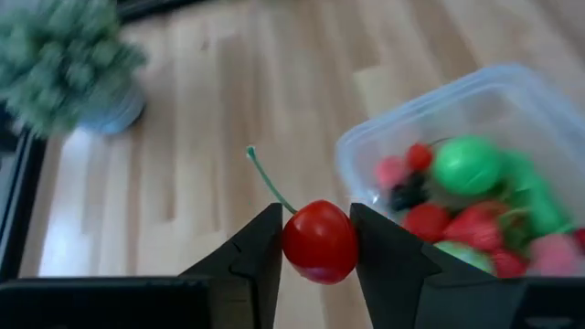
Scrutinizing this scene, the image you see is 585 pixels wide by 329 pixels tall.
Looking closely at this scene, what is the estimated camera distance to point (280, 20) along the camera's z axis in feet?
1.290

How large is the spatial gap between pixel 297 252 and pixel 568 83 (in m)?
0.352

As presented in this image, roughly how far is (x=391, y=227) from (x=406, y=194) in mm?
189

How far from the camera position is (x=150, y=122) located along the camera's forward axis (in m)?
0.359

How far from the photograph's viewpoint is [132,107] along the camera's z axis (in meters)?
0.346

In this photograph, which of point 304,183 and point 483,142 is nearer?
point 483,142

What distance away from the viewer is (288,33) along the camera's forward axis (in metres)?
0.382

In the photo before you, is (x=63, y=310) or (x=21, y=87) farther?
(x=21, y=87)

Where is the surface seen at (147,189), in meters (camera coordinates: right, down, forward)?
(-0.162, 0.025, 0.324)

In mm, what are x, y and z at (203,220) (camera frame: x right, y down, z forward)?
(-93, 54, 300)

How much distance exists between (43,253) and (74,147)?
0.420 feet

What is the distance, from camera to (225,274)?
0.190 feet

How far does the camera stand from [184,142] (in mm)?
339

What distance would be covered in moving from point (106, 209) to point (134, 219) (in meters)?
0.040

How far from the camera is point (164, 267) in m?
0.290

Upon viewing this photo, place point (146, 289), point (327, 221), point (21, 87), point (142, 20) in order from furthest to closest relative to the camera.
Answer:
point (142, 20), point (21, 87), point (327, 221), point (146, 289)

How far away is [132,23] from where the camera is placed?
441 mm

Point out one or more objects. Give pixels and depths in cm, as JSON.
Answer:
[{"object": "thin green stem", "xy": [268, 179], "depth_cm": 30.3}, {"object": "red cherry", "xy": [320, 245], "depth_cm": 8.8}]
